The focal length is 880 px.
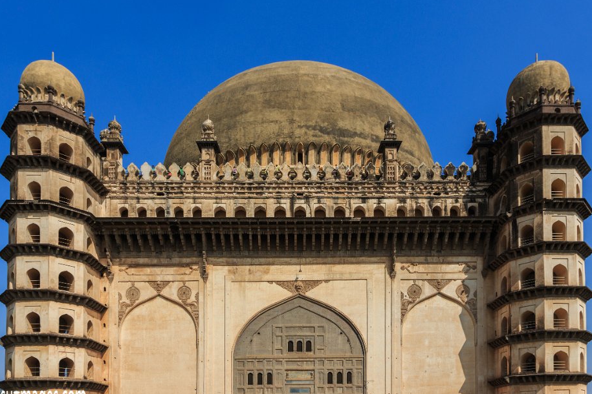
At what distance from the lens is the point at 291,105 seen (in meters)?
38.0

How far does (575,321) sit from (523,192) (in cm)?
483

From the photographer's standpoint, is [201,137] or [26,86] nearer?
[26,86]

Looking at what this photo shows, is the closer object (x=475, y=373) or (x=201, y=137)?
(x=475, y=373)

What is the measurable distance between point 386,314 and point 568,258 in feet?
21.8

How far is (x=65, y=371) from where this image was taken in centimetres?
2945

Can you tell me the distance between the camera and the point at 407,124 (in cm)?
4033

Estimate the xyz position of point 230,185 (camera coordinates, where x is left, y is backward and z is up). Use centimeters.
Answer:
(242, -3257, 44)

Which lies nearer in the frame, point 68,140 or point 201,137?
point 68,140

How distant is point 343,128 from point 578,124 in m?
10.4

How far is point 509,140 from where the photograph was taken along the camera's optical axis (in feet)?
104

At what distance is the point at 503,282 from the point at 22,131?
17.6 m

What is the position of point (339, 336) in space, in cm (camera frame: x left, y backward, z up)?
(-159, -3174, -507)

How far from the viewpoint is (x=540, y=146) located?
30457 millimetres

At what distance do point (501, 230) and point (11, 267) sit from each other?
17175 millimetres

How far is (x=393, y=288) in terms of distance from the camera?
31.8 metres

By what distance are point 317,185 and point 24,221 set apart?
34.5 feet

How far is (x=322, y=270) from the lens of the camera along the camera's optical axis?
32106 mm

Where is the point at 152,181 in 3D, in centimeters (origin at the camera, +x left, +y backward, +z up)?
(534, -3264, 59)

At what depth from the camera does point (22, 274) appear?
29274mm

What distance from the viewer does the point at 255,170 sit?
32.8m
